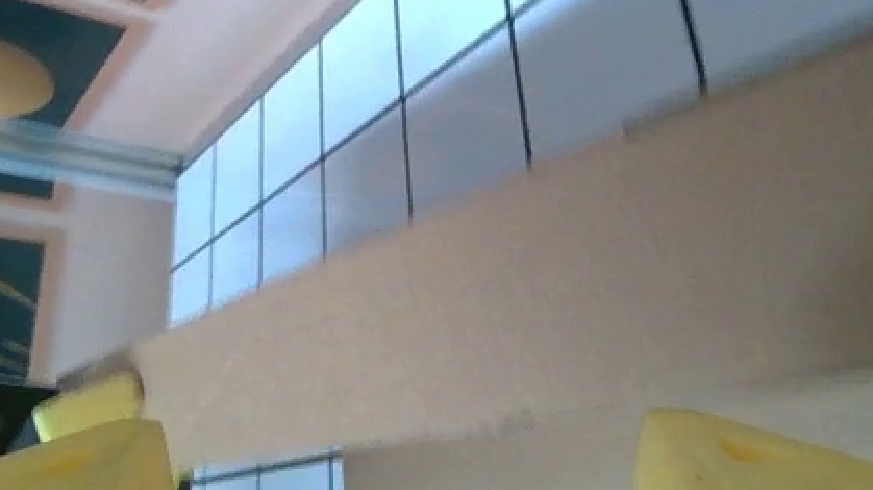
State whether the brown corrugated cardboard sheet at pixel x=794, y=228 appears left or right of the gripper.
Right, I think.

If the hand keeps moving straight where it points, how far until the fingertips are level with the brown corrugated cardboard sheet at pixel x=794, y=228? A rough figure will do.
Estimated 0.02m.

